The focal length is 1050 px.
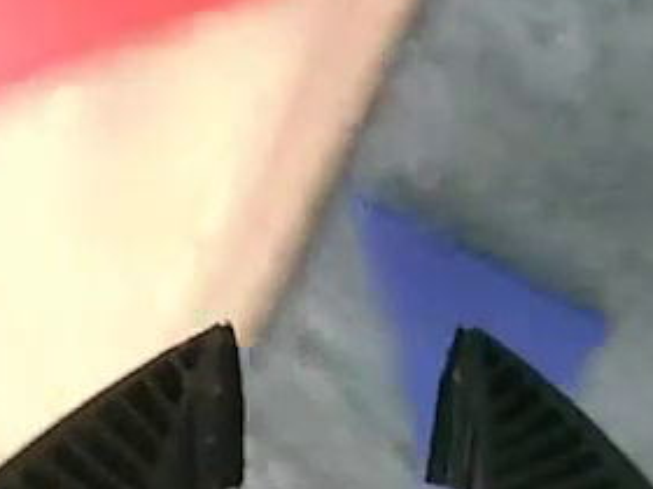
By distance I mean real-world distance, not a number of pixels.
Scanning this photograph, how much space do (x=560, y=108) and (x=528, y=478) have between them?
78mm

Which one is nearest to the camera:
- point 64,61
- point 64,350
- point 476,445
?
point 476,445

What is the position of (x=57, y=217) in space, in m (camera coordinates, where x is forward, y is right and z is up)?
(0.166, -0.043, 0.004)

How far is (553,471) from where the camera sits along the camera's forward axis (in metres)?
0.104

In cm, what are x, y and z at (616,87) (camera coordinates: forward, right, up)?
(16.3, 4.5, 2.5)

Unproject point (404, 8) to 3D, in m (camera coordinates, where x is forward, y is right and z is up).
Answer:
(0.151, 0.011, 0.034)

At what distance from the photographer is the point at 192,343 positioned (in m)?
0.122

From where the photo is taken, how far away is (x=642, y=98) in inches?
6.46

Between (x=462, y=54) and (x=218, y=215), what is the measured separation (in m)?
0.046

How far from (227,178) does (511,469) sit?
0.249 feet

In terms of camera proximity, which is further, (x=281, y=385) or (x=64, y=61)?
(x=281, y=385)

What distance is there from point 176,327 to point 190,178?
0.025 meters

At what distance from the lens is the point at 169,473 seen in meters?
0.104

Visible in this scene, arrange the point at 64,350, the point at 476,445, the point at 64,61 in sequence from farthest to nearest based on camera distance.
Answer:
1. the point at 64,350
2. the point at 64,61
3. the point at 476,445

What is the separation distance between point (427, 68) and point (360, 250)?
31 millimetres

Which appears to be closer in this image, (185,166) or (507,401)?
(507,401)

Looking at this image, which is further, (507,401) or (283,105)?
(283,105)

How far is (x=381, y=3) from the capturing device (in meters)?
0.150

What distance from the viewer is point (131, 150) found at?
0.163 metres

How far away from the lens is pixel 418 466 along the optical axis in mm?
184

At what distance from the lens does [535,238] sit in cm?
17.1

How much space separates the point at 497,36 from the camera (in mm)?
161
